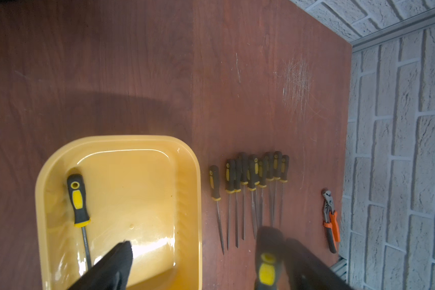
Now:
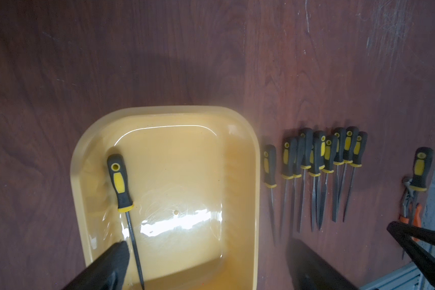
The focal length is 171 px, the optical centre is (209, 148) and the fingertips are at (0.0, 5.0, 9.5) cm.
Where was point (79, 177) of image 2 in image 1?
[42, 195]
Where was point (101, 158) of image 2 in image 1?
[62, 178]
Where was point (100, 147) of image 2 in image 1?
[61, 167]
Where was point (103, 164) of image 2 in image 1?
[63, 183]
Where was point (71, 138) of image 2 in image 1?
[33, 160]
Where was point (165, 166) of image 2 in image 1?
[122, 184]
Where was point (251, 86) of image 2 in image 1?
[198, 119]
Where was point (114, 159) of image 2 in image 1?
[74, 178]
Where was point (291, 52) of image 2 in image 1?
[227, 95]
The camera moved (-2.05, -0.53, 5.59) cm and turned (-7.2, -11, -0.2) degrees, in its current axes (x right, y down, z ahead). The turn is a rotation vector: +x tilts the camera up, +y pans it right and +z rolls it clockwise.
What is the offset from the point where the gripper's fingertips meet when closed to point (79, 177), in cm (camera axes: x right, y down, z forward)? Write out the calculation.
Match in image 1: (42, 195)
Lens distortion: small
Without the rotation = (42, 195) rotated by (7.2, 11, 0.2) degrees = (99, 167)
Disparity in x = 99 - 79 = 20 px
Pixels from centre = 99 - 209 = -110 px
Depth = (focal length * move right - pixels from centre * move ahead) / disparity = (171 * (-2.05) - (-110) * 5.59) / 20 = (-350.55 - (-614.9)) / 20 = 264.35 / 20 = 13.2 cm
Right of the camera ≈ -10.1 cm
Down from the camera ≈ 2.0 cm
Offset = (right, down, depth) - fingertips = (-10.1, 2.0, 13.2) - (0.0, 5.0, 9.5) = (-10.1, -3.0, 3.7) cm
Is that point where the fingertips would close? no
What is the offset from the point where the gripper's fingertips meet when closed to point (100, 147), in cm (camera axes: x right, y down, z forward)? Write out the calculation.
Match in image 1: (61, 167)
Lens distortion: small
Without the rotation = (61, 167) rotated by (7.2, 11, 0.2) degrees = (111, 144)
Disparity in x = 111 - 100 = 11 px
Pixels from centre = 111 - 209 = -98 px
Depth = (focal length * move right - pixels from centre * move ahead) / disparity = (171 * (-2.05) - (-98) * 5.59) / 11 = (-350.55 - (-547.82)) / 11 = 197.27 / 11 = 17.9 cm
Right of the camera = (x - centre x) * depth / focal length = (100 - 209) * 17.9 / 171 = -11.4 cm
Down from the camera = (y - centre y) * depth / focal length = (147 - 148) * 17.9 / 171 = -0.1 cm
Offset = (right, down, depth) - fingertips = (-11.4, -0.1, 17.9) - (0.0, 5.0, 9.5) = (-11.4, -5.1, 8.4) cm
Is that point where the fingertips would close? no
